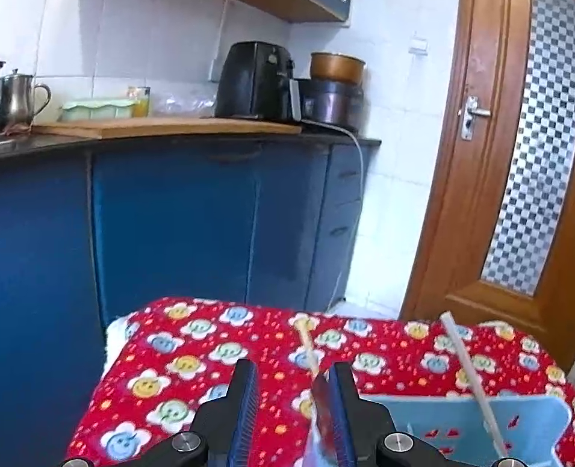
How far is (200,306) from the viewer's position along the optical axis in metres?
0.480

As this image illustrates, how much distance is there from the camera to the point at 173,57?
117.5 centimetres

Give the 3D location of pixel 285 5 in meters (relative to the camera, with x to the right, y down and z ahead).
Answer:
(-0.015, -0.948, 1.329)

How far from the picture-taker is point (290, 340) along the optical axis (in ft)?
1.413

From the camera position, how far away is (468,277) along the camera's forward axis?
1.425 m

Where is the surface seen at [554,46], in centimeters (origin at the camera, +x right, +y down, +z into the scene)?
(102.6, -77.6, 104.2)

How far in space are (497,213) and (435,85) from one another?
576 mm

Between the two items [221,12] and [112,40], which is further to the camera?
[221,12]

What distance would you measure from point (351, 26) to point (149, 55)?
90.8 cm

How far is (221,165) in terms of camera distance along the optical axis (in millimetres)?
827

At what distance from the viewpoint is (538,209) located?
1.227 metres

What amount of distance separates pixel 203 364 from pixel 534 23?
5.270 ft

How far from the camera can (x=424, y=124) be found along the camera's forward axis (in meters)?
1.429

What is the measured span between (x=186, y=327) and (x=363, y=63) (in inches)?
52.72

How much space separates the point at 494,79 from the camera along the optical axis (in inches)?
47.63

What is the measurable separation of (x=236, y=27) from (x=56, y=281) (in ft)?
4.116

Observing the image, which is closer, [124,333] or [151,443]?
[151,443]

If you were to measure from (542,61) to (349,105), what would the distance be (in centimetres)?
82.0

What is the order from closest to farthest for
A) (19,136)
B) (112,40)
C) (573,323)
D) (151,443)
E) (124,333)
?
(151,443) → (124,333) → (19,136) → (112,40) → (573,323)

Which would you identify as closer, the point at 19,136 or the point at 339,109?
the point at 19,136

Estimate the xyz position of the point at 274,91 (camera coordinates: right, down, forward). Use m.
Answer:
(-0.043, -0.473, 1.176)

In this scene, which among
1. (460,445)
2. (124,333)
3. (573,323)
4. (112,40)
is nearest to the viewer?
(460,445)

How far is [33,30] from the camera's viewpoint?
73.3 centimetres
